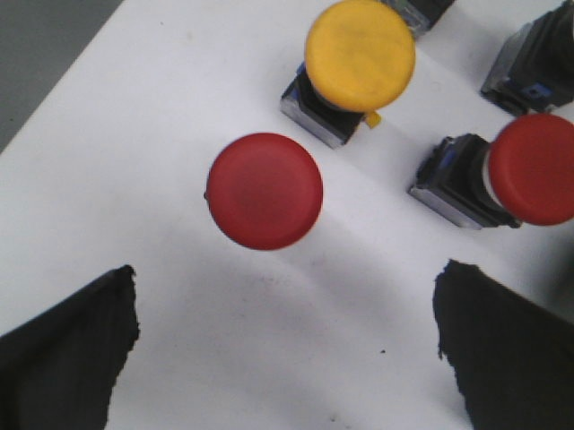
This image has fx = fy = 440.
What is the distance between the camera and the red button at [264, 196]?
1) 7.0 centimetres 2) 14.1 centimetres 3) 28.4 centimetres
2) 14.1 centimetres
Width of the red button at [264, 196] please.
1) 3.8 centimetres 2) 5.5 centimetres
1) 3.8 centimetres
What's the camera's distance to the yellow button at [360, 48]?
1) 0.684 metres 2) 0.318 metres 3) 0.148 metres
3) 0.148 metres
